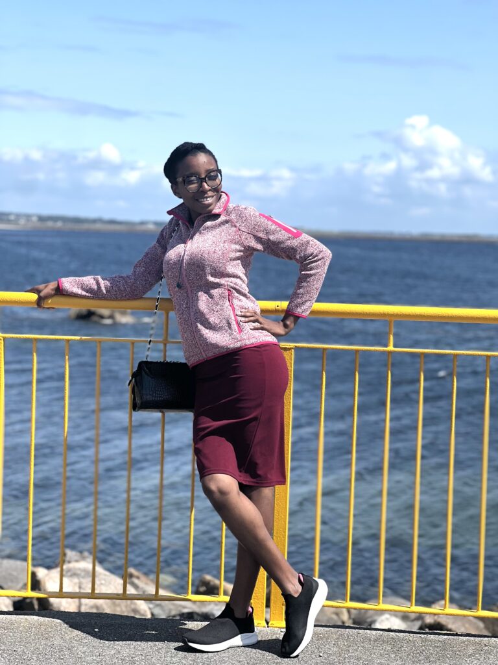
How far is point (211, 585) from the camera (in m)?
9.211
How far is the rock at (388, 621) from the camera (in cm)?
887.5
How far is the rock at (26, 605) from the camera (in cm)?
774.6
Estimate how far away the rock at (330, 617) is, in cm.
910.9
